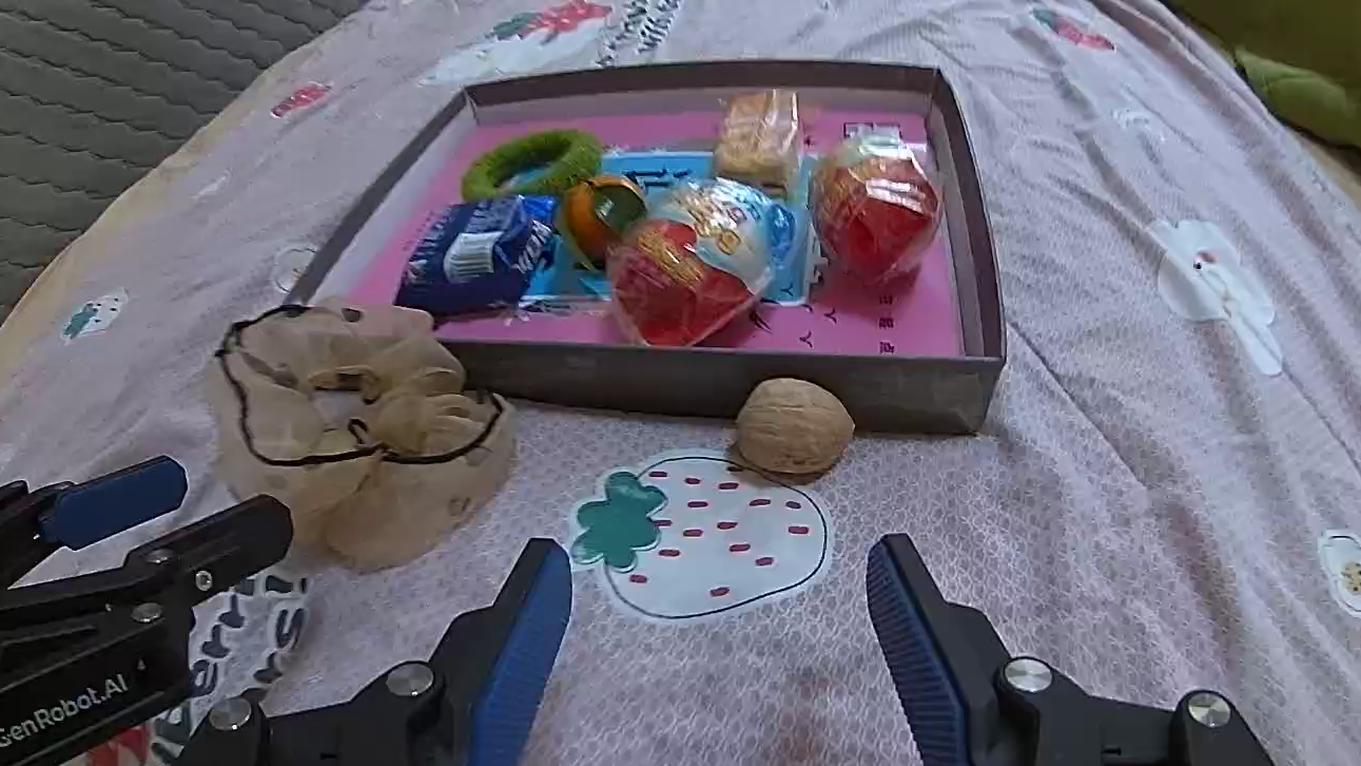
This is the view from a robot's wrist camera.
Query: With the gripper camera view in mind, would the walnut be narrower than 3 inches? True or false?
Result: True
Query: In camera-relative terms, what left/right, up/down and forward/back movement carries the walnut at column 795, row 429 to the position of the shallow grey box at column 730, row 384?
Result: Left: 0.7 inches / up: 0.5 inches / forward: 0.8 inches
